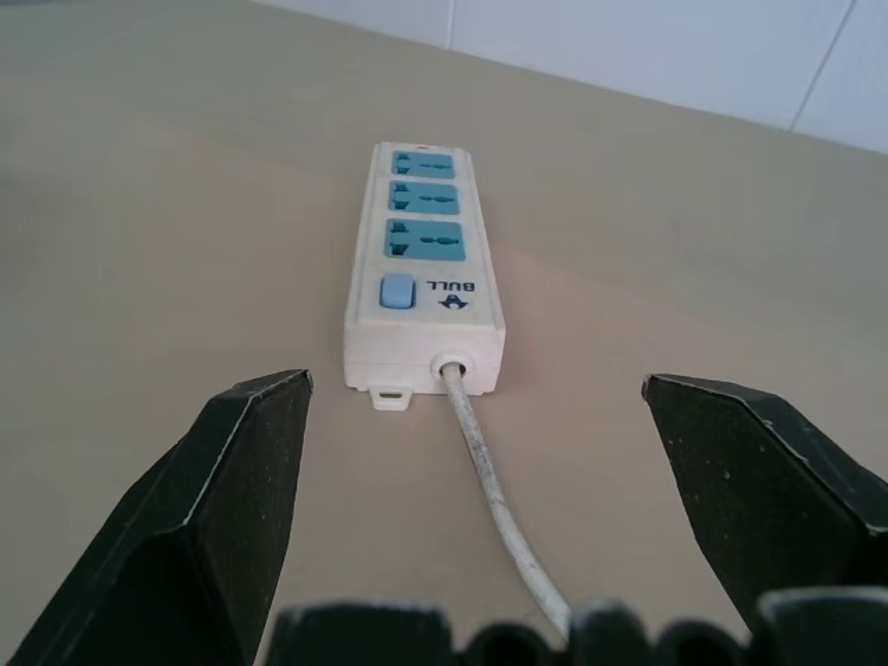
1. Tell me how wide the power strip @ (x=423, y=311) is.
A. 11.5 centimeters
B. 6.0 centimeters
B
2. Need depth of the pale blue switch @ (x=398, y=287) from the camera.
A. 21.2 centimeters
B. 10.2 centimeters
A
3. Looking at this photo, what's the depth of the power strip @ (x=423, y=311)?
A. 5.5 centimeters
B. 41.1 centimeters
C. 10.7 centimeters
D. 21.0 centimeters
D
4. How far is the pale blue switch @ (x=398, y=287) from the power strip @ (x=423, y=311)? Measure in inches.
0.5 inches
